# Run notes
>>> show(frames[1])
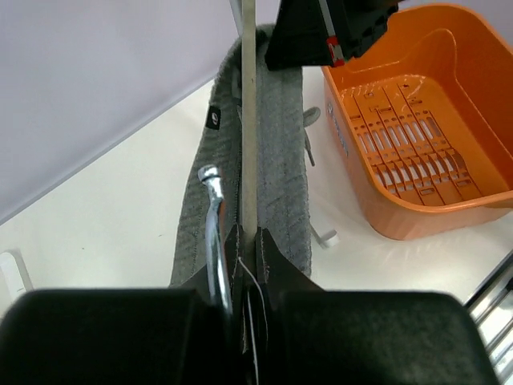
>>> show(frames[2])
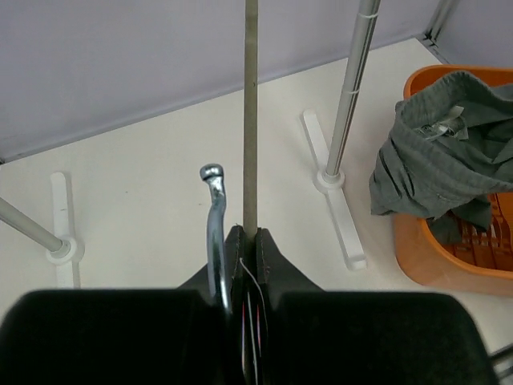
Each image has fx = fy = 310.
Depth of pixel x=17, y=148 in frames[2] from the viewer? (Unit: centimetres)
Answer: 70.9 cm
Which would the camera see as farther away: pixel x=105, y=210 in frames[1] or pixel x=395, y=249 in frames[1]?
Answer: Pixel x=105, y=210 in frames[1]
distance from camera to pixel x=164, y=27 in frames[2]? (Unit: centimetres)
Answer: 61.2 cm
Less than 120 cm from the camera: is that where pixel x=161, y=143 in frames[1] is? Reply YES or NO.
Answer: YES
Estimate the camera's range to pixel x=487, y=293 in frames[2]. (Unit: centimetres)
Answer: 48.3 cm
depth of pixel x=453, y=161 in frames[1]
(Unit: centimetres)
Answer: 55.8 cm
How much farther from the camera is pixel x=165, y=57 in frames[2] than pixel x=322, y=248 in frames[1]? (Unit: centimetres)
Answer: 12.5 cm
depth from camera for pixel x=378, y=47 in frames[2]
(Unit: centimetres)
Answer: 84.2 cm
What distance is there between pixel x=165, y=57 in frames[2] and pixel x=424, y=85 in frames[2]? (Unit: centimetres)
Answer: 52.2 cm
